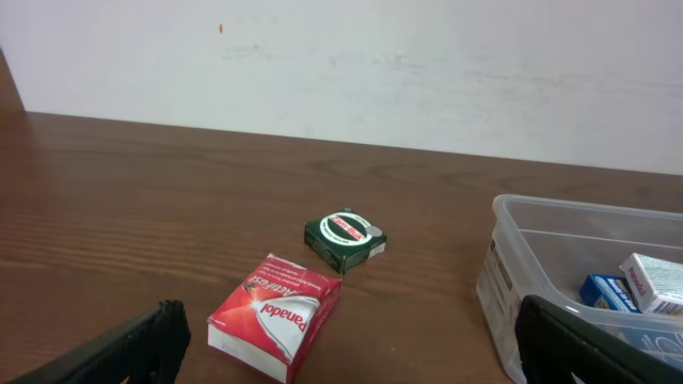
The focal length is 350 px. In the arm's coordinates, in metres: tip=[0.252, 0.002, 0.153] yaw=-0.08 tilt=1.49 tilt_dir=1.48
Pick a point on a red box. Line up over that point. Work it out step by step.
Red box: pixel (269, 319)
Where the gripper would land: below the picture
Offset right in the picture ≈ -0.037 m
Offset up in the picture ≈ 0.101 m
Picture right, in the arm's axes = (cos(yaw), sin(yaw)) = (cos(-0.08), sin(-0.08)) = (0.997, -0.080)
Picture up, in the arm's axes = (-sin(yaw), cos(yaw)) = (0.080, 0.997)
Move = offset right · picture right + offset up · picture up = -0.037 · (0.997, -0.080) + 0.101 · (0.080, 0.997) = (-0.029, 0.104) m
Goal = tip + move = (0.252, 0.002) + (-0.029, 0.104) = (0.223, 0.106) m
Distance to move = √((-0.029)² + 0.104²) = 0.108 m
Lined up to begin with (within 0.02 m)? 0.108 ≥ 0.02, so no
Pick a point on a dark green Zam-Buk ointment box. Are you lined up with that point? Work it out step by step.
Dark green Zam-Buk ointment box: pixel (345, 239)
Where the gripper would land: below the picture
Offset right in the picture ≈ 0.017 m
Offset up in the picture ≈ 0.210 m
Picture right, in the arm's axes = (cos(yaw), sin(yaw)) = (cos(-0.08), sin(-0.08)) = (0.997, -0.080)
Picture up, in the arm's axes = (-sin(yaw), cos(yaw)) = (0.080, 0.997)
Move = offset right · picture right + offset up · picture up = 0.017 · (0.997, -0.080) + 0.210 · (0.080, 0.997) = (0.034, 0.208) m
Goal = tip + move = (0.252, 0.002) + (0.034, 0.208) = (0.286, 0.210) m
Distance to move = √(0.034² + 0.208²) = 0.211 m
Lined up (within 0.02 m)? 0.211 ≥ 0.02, so no
